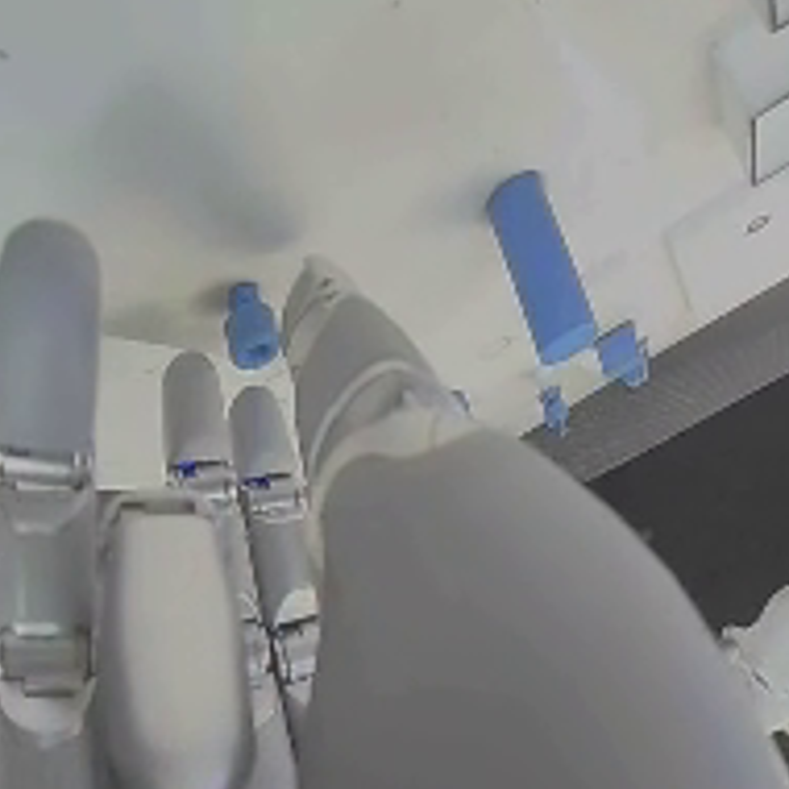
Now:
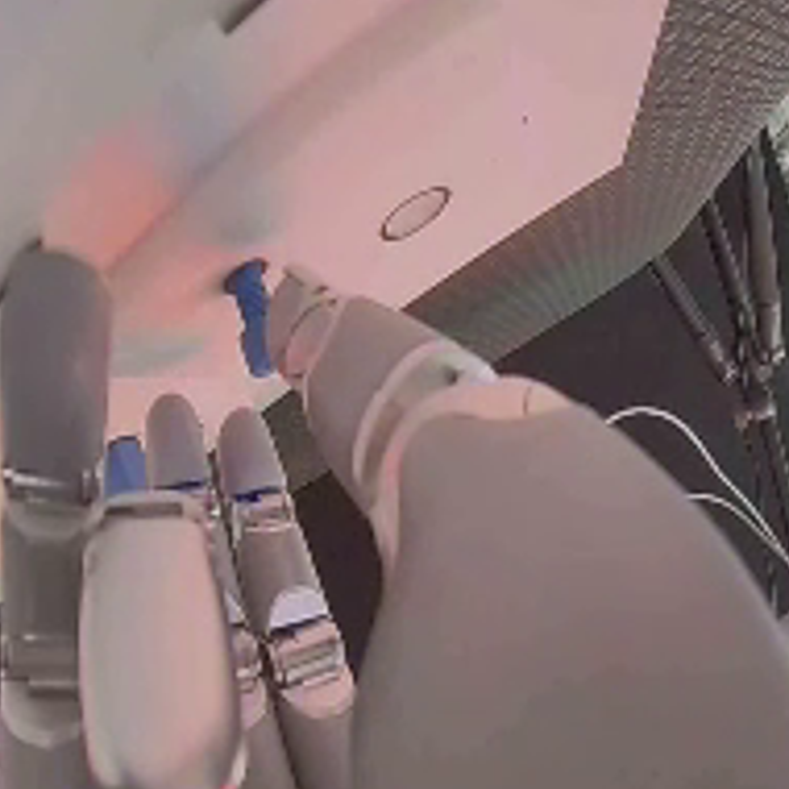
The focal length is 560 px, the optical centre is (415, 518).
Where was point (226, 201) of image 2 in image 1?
[780, 177]
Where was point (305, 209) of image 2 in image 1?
out of view
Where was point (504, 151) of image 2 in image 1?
out of view
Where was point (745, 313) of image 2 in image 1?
out of view
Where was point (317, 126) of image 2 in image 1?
out of view
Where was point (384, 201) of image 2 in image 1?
out of view
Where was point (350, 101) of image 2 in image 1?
out of view
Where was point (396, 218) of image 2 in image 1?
out of view
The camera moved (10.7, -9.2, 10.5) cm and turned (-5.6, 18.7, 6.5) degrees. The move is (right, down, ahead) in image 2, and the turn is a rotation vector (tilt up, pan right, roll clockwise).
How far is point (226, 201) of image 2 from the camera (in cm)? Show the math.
Match in image 1: (780, 177)
Lens distortion: too large to triangulate
Depth ~ 10.1 cm
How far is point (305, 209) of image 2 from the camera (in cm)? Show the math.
Match in image 1: out of view, so can't triangulate
Depth ~ 12.2 cm
